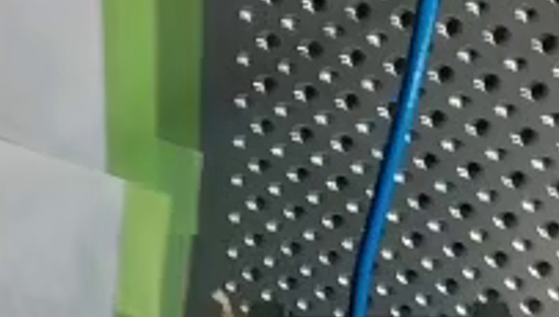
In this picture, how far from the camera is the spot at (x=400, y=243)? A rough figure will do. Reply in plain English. Along the camera's viewing axis, the spot at (x=400, y=243) is 15 inches out.
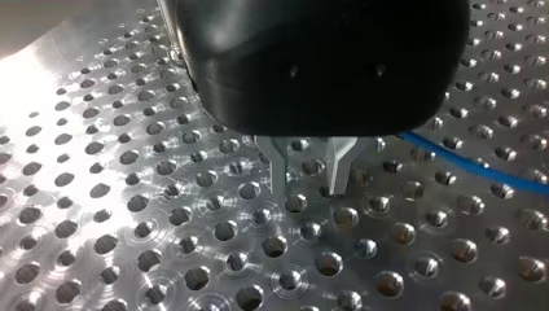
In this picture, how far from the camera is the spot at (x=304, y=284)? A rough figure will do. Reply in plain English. Along the camera's viewing axis, the spot at (x=304, y=284) is 5 inches out.
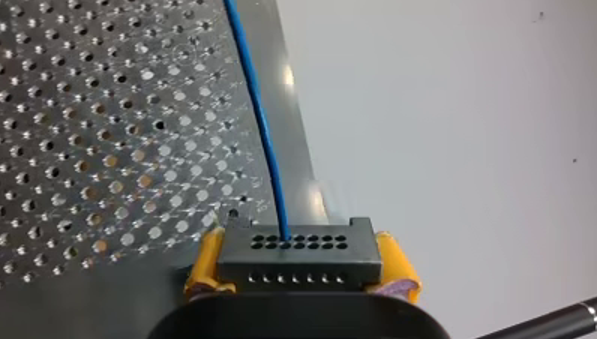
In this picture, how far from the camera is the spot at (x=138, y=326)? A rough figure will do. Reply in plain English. Along the camera's viewing axis, the spot at (x=138, y=326) is 13 inches out.
